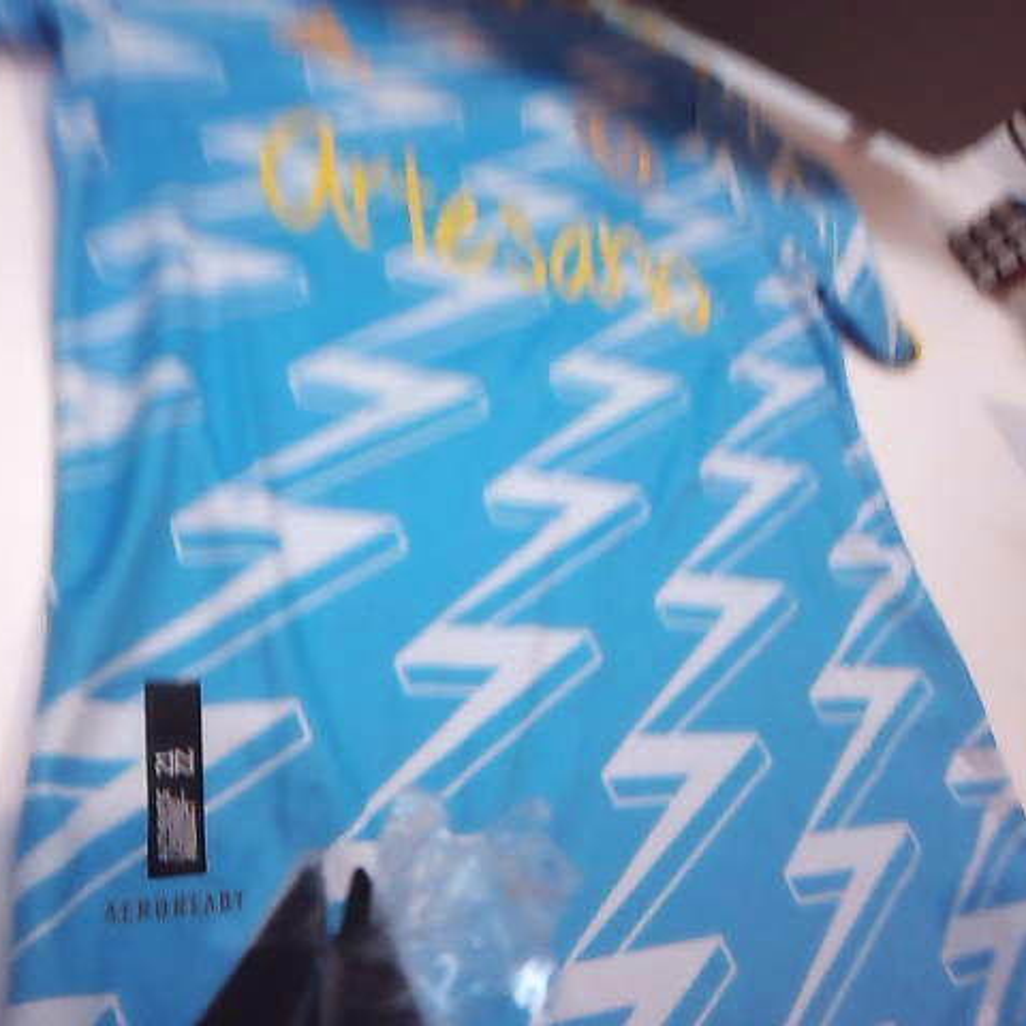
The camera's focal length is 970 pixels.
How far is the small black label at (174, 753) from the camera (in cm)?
26.8
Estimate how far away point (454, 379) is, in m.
0.416
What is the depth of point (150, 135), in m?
0.392
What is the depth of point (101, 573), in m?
0.290
